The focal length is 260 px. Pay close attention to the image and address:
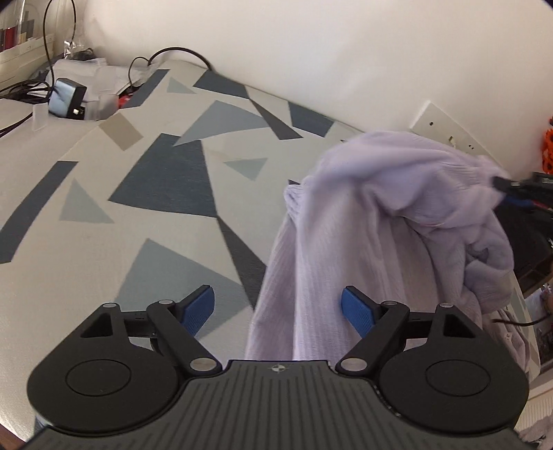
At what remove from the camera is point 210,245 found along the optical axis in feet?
0.673

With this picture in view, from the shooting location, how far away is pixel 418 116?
480 mm

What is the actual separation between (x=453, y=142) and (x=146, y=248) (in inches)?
26.77

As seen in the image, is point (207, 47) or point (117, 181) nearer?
point (117, 181)

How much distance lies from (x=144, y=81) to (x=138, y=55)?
12.5 centimetres

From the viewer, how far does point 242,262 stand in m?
0.207

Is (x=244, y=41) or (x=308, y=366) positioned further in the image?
(x=244, y=41)

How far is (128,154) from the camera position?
229 millimetres

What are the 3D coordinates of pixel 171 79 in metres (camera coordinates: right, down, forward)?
(-0.181, -0.259, 0.364)

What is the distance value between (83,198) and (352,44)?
0.488m

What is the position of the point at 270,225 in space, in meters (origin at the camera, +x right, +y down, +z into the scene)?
(-0.006, -0.004, 0.244)

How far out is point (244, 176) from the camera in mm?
275

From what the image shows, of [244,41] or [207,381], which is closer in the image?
[207,381]

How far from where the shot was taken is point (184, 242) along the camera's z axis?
7.77 inches

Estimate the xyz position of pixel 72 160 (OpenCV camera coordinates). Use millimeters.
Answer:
(-210, -70, 196)

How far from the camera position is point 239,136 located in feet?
1.043

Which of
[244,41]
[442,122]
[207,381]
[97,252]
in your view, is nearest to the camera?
[207,381]

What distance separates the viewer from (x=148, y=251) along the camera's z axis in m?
0.179

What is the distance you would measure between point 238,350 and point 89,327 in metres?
0.112

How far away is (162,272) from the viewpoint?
0.573 ft

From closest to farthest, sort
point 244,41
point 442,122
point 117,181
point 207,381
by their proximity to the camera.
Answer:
point 207,381
point 117,181
point 244,41
point 442,122

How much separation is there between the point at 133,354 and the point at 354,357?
61 millimetres

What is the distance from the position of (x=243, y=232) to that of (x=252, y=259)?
0.027 metres
